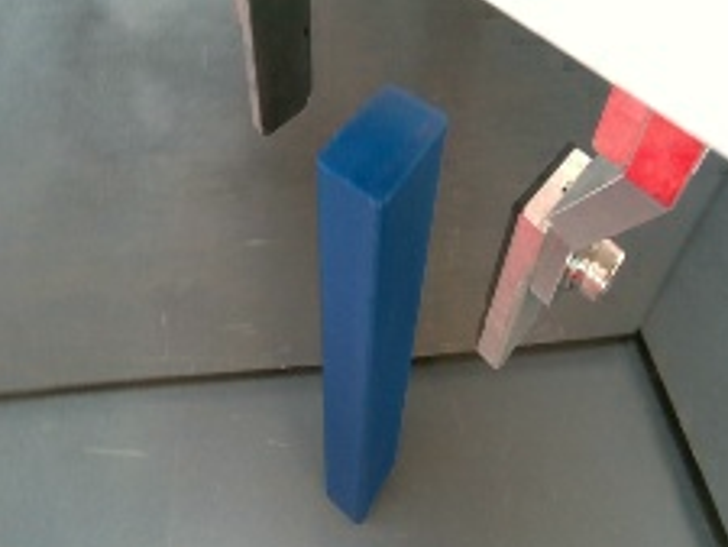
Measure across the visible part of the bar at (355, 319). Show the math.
True span ≈ 14.2 cm
Edge pixels: (329, 492), (390, 92)
Span in the image = sqrt((390 - 329)^2 + (492 - 92)^2) = 405 px
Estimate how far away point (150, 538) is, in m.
0.230
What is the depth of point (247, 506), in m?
0.238
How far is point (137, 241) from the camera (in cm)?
25.1
